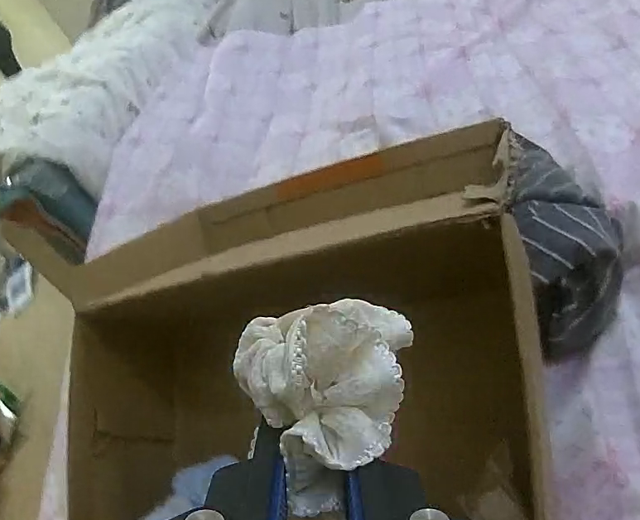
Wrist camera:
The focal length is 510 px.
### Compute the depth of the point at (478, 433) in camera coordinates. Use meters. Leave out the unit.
0.27

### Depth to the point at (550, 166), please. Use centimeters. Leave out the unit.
35

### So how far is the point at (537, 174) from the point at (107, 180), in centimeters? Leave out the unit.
55

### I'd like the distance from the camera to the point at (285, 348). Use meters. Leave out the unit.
0.12

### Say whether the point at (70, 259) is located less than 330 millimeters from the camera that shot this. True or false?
false

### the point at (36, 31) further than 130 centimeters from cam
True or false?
true

